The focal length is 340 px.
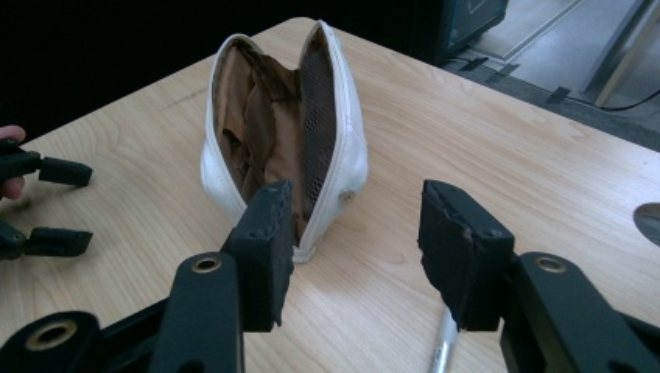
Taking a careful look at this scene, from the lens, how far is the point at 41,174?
0.320 metres

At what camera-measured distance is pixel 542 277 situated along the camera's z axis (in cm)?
6.3

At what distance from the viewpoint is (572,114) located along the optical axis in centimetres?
127.6

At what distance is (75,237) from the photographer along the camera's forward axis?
0.269m

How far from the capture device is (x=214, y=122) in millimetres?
224

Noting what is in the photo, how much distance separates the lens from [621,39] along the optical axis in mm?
1235

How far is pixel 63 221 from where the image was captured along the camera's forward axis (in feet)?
1.041

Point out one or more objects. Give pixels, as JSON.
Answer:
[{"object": "pouch", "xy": [280, 123]}]

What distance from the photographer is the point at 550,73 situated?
4.757 ft

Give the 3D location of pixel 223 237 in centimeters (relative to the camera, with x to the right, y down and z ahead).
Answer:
(-9.0, 4.4, 28.9)

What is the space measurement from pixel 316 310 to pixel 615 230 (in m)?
0.239

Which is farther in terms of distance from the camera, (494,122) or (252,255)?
(494,122)

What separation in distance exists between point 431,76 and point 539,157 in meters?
0.164

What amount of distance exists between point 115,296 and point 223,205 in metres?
0.137

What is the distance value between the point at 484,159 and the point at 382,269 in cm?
15.4

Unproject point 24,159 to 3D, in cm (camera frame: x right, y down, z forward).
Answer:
(-27.7, -2.4, 30.5)

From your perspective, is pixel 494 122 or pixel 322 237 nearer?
pixel 322 237

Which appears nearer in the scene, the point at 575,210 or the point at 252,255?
the point at 252,255
